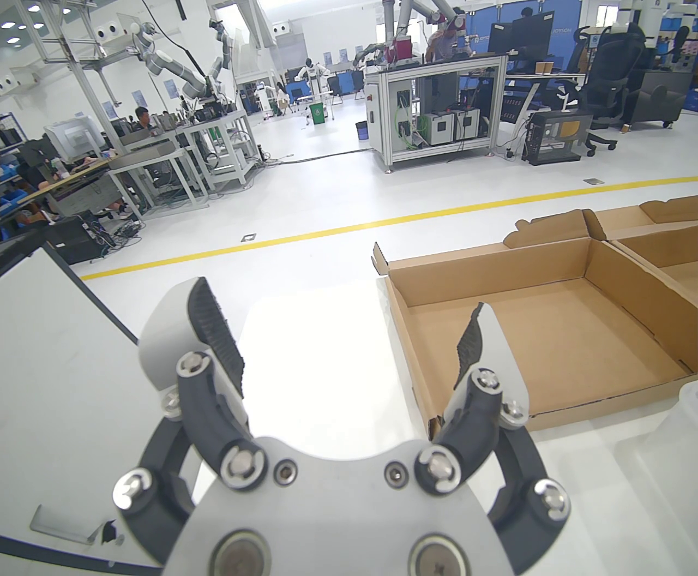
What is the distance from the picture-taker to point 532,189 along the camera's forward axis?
208.6 cm

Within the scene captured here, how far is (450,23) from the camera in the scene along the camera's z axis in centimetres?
238.8

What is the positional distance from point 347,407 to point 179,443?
26.4 cm

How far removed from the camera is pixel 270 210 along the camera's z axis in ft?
8.737

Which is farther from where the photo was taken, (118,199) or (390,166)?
(118,199)

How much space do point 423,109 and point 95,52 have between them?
13.851 feet

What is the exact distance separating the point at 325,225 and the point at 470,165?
5.592 ft

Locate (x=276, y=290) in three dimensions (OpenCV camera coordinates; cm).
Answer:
(-40.4, -0.8, 165.8)

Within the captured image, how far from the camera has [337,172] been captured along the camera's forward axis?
315.2 cm

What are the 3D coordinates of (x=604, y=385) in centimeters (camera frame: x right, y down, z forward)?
(29.2, 10.4, 26.7)

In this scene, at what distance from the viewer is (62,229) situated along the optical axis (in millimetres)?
2348

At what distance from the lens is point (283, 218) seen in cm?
246.7

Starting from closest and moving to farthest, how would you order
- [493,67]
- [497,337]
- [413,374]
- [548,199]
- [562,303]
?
[497,337], [413,374], [562,303], [548,199], [493,67]

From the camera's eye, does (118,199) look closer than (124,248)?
No

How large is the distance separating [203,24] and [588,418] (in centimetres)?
568.5

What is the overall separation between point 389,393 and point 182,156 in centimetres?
385.9

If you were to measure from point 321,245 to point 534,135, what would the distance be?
2381 mm

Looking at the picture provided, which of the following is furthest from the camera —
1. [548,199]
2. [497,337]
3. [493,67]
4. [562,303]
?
[493,67]

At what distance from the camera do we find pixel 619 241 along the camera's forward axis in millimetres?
355

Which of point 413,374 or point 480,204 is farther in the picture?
point 480,204

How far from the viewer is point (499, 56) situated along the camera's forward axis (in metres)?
2.263

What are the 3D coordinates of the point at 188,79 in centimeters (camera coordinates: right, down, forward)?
(-165.8, -231.6, 269.0)

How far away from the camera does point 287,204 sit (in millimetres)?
2709
